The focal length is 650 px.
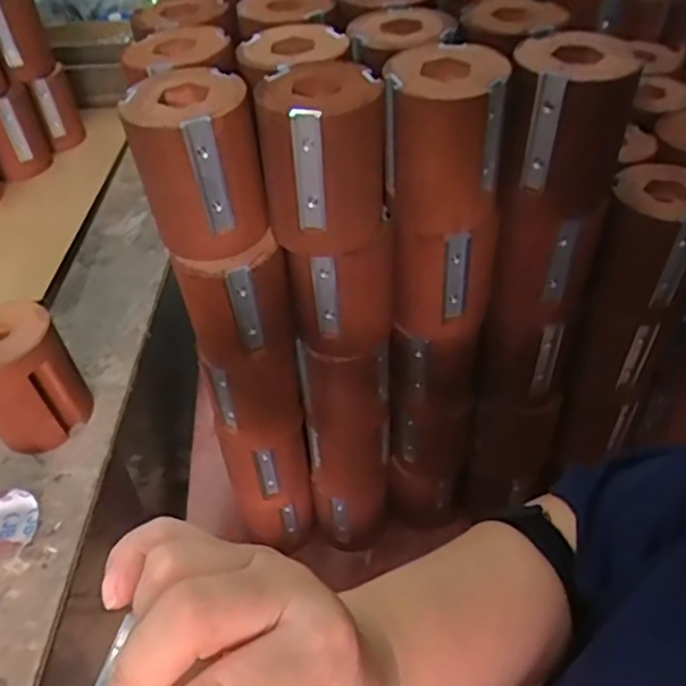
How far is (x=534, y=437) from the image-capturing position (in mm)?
609

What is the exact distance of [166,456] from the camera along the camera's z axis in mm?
1342

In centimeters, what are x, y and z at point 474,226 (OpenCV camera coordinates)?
(9.2, -8.1, 45.6)

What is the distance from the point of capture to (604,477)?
33.6cm

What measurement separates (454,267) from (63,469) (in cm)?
34.8

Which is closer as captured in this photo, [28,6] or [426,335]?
[426,335]

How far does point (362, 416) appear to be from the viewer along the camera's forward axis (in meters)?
0.57

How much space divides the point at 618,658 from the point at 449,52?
357 millimetres

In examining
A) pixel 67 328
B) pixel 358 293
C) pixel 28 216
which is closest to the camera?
pixel 358 293

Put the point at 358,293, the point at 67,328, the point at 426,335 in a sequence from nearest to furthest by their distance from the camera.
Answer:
the point at 358,293
the point at 426,335
the point at 67,328

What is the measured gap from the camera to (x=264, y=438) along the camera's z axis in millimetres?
568

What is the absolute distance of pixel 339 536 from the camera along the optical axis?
0.70 meters

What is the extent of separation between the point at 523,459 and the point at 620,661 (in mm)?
391

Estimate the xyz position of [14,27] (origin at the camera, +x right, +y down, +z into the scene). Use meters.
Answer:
(-0.399, -0.382, 0.791)

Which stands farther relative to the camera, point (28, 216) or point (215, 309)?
point (28, 216)

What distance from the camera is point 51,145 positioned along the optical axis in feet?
2.94

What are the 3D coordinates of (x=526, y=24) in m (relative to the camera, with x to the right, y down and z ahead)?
(0.123, -0.213, 0.437)

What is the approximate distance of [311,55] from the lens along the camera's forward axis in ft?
1.51

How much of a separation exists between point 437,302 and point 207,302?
0.17 metres

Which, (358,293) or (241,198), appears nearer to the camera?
(241,198)

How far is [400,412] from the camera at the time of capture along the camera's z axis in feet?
2.03

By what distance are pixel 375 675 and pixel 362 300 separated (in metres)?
0.30

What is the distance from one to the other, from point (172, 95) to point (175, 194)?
0.201ft
